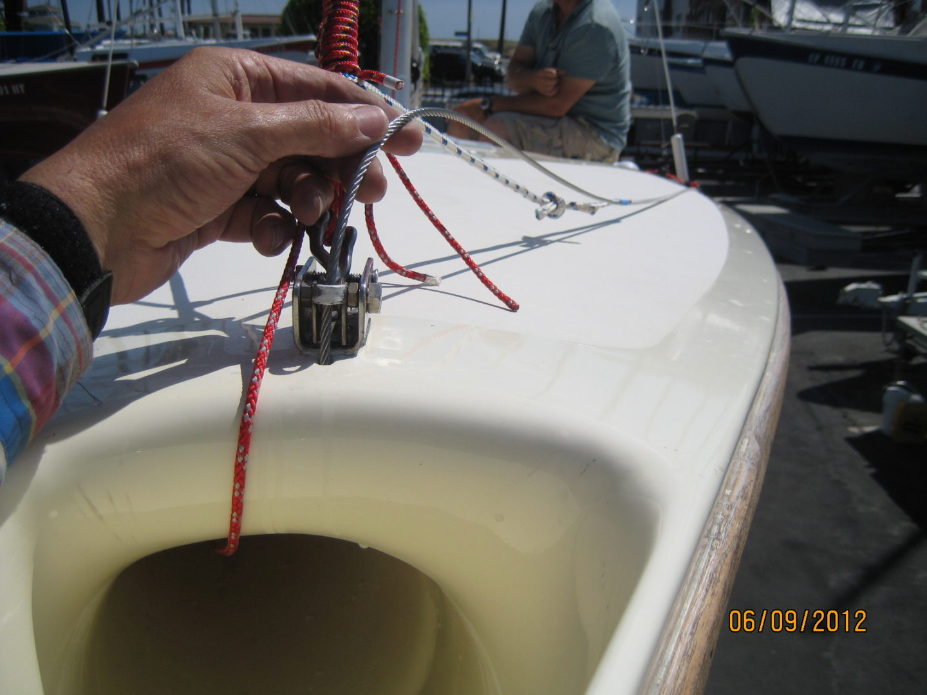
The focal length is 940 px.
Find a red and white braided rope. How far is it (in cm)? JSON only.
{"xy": [252, 399], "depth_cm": 51.9}
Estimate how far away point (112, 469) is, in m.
0.51
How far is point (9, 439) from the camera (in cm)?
46.1
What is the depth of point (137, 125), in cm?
52.1
